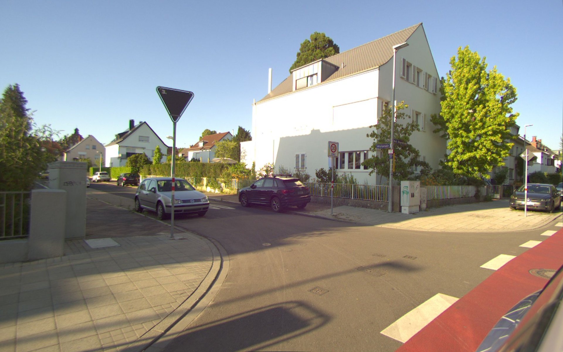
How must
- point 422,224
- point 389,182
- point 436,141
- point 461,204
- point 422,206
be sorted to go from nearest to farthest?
point 422,224, point 422,206, point 389,182, point 461,204, point 436,141

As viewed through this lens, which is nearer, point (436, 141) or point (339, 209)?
point (339, 209)

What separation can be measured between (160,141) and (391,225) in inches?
2500

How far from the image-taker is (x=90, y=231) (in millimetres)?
7338

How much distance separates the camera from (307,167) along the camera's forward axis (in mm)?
20841

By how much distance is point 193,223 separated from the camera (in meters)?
9.39

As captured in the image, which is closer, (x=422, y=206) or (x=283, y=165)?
(x=422, y=206)

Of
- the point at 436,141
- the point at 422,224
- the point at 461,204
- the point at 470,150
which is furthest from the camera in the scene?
the point at 436,141

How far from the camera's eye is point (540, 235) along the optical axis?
8.47 m

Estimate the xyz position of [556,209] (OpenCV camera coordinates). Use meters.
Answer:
(15.48, 1.94, 16.19)

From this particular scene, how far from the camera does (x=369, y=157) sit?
47.9 feet

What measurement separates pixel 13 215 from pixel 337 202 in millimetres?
12963

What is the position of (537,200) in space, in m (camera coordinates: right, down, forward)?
(13.25, 1.35, 14.84)

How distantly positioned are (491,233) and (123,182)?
34110mm

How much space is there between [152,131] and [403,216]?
6266 centimetres

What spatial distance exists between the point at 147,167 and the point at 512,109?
37693 millimetres

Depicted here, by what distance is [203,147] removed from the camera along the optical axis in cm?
7407

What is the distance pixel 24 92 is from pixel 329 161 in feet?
175

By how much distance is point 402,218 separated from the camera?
36.9ft

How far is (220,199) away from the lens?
718 inches

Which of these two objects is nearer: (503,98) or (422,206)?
(422,206)

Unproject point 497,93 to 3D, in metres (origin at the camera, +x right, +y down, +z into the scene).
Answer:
(15.45, -5.33, 20.43)

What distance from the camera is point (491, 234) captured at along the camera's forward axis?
864cm
